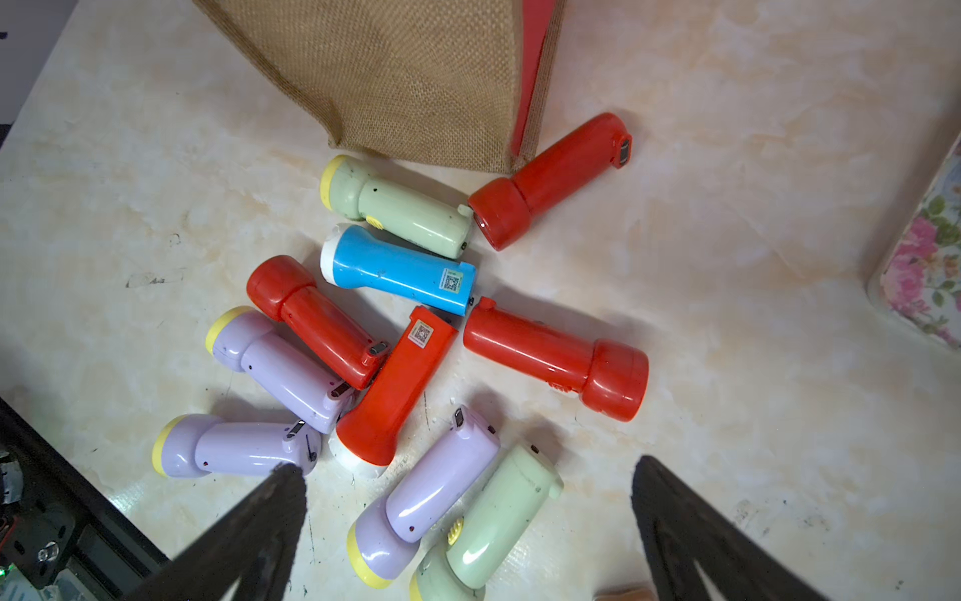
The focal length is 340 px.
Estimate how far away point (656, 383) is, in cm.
24.4
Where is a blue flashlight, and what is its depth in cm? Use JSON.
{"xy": [362, 261], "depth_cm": 25.3}
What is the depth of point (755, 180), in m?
0.247
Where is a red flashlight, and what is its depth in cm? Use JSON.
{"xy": [602, 368], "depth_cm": 21.5}
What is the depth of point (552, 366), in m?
0.225
